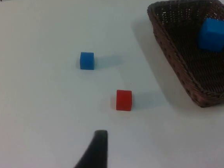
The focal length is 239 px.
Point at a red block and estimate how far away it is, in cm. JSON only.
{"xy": [124, 100], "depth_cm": 45.4}
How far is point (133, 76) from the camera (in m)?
0.523
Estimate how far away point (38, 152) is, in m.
0.409
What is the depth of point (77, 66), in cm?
54.3
